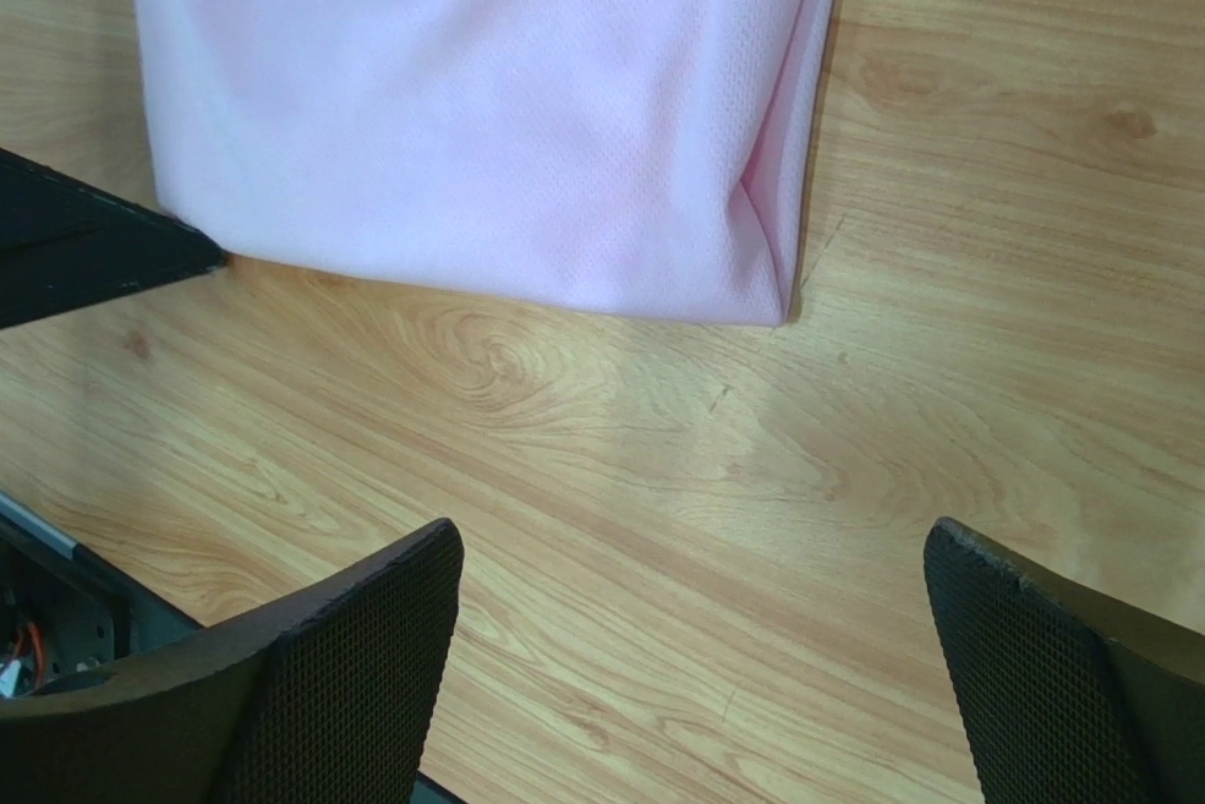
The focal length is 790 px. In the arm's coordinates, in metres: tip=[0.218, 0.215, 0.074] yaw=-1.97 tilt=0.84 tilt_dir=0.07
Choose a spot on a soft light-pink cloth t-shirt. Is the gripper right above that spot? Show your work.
Soft light-pink cloth t-shirt: at (540, 151)
Spot straight below the gripper: (809, 470)
Offset right in the picture ≈ -0.075 m
Offset up in the picture ≈ 0.086 m
Picture right, in the arm's axes = (cos(yaw), sin(yaw)) = (cos(-1.97), sin(-1.97)) = (-0.389, -0.921)
Picture up, in the arm's axes = (-sin(yaw), cos(yaw)) = (0.921, -0.389)
Move = offset right × picture right + offset up × picture up = -0.075 × (-0.389, -0.921) + 0.086 × (0.921, -0.389) = (0.108, 0.036) m
New position = tip + move = (0.218, 0.215) + (0.108, 0.036) = (0.326, 0.251) m
Distance to move = √(0.108² + 0.036²) = 0.114 m
Lined up (within 0.02 m)? 0.114 ≥ 0.02, so no
